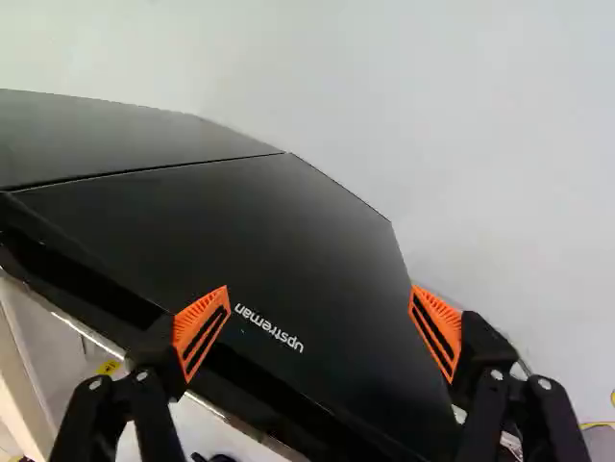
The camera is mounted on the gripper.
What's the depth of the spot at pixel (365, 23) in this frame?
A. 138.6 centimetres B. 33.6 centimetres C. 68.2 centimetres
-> C
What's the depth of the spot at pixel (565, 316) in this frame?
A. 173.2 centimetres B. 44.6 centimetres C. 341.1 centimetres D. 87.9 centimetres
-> D
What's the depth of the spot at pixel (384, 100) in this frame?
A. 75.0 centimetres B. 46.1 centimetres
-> A
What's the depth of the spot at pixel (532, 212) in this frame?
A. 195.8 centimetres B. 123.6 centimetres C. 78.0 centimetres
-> C
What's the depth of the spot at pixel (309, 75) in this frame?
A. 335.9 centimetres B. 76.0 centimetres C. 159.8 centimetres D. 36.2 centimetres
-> B
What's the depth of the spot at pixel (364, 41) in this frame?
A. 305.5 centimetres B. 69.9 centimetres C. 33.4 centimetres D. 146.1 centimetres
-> B
